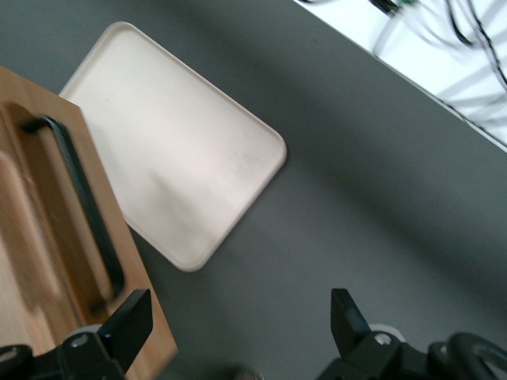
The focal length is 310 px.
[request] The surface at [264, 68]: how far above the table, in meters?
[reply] 0.000 m
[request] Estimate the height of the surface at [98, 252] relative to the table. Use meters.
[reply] 0.271 m
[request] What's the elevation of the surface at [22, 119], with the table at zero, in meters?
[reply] 0.276 m
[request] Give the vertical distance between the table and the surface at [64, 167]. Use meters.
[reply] 0.264 m
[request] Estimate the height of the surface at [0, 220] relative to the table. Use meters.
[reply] 0.318 m
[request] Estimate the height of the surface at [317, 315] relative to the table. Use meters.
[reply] 0.000 m
